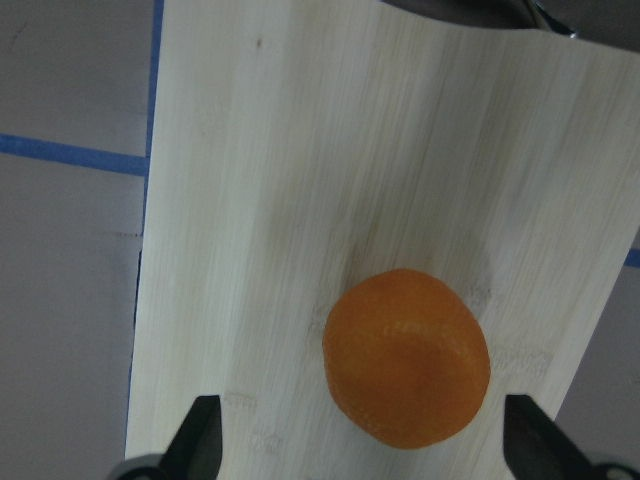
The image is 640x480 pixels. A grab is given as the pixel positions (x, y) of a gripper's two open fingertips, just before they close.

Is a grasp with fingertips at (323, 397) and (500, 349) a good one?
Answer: Yes

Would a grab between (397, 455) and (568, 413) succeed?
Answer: No

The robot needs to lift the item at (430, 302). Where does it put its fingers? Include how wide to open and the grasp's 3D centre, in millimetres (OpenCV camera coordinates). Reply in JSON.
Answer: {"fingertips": [[305, 376], [503, 325]], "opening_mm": 90, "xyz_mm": [35, 48, 205]}

